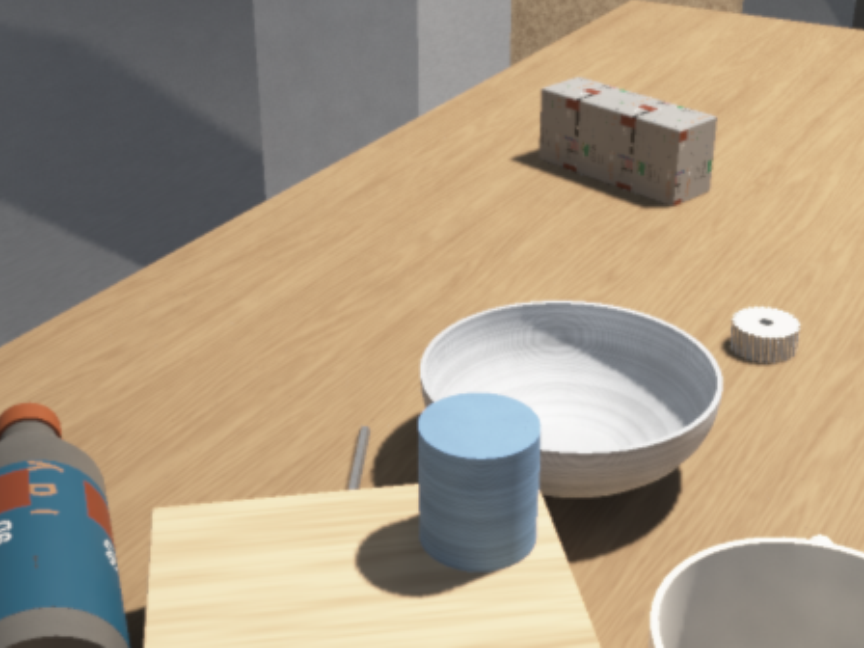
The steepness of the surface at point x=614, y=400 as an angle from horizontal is 33 degrees.
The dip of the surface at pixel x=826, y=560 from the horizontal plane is 90 degrees.
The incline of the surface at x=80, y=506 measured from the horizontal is 41 degrees.
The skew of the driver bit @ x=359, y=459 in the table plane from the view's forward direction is 4 degrees.
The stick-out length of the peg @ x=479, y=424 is 0.05 meters.
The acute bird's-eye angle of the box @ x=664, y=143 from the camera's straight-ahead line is 43 degrees.
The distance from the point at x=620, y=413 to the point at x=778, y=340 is 0.11 meters.
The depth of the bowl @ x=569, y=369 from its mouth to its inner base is 0.05 meters.
